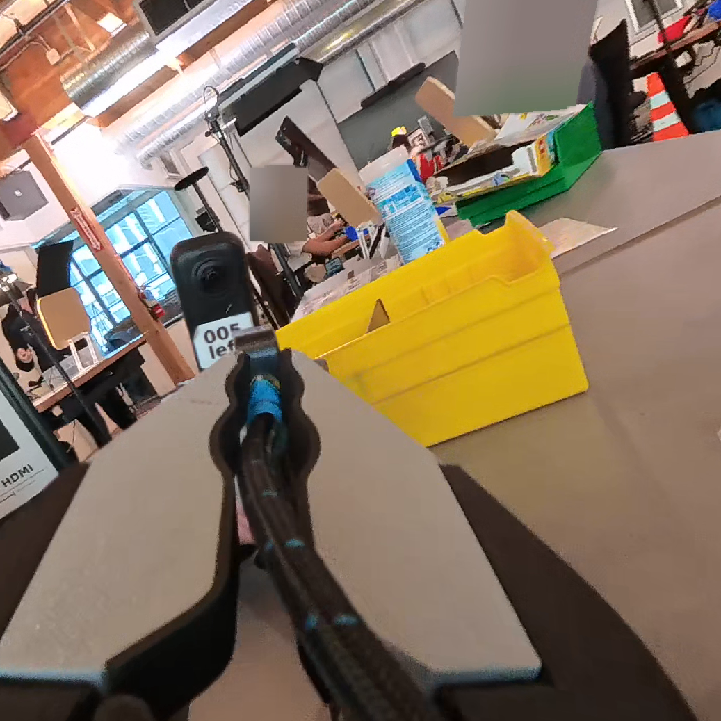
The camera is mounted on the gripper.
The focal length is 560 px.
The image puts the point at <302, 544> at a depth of 0.078 meters.
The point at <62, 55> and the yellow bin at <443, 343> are 5.611 meters apart.
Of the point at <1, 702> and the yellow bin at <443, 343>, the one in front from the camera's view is the point at <1, 702>.
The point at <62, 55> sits 4.639 meters from the camera.
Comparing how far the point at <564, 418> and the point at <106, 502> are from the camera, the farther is the point at <564, 418>.
